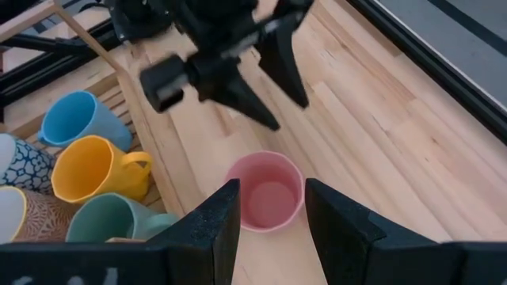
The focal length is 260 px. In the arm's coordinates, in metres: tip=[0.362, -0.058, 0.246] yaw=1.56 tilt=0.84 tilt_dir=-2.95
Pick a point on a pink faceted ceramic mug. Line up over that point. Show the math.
Pink faceted ceramic mug: pixel (263, 209)
Where the gripper would land: (304, 244)
Error right in the image ≈ -0.051 m
Error up in the image ≈ 0.044 m
Image right, in the arm's axes = (cos(yaw), sin(yaw)) = (cos(1.56), sin(1.56)) = (0.011, 1.000)
Image up, in the arm's axes = (-sin(yaw), cos(yaw)) = (-1.000, 0.011)
Move = error right × image right + error up × image up = -0.051 × (0.011, 1.000) + 0.044 × (-1.000, 0.011) = (-0.045, -0.051) m
New position = tip + move = (0.362, -0.058) + (-0.045, -0.051) = (0.317, -0.109) m
Distance to move = √((-0.045)² + (-0.051)²) = 0.068 m
Lined up already (within 0.02 m)? 0.068 ≥ 0.02, so no
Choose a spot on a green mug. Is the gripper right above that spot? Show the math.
Green mug: pixel (112, 217)
Where the gripper would land: (304, 244)
Error right in the image ≈ -0.231 m
Error up in the image ≈ 0.029 m
Image right, in the arm's axes = (cos(yaw), sin(yaw)) = (cos(1.56), sin(1.56)) = (0.011, 1.000)
Image up, in the arm's axes = (-sin(yaw), cos(yaw)) = (-1.000, 0.011)
Move = error right × image right + error up × image up = -0.231 × (0.011, 1.000) + 0.029 × (-1.000, 0.011) = (-0.032, -0.231) m
New position = tip + move = (0.362, -0.058) + (-0.032, -0.231) = (0.330, -0.289) m
Distance to move = √((-0.032)² + (-0.231)²) = 0.233 m
Lined up (within 0.02 m)? 0.233 ≥ 0.02, so no
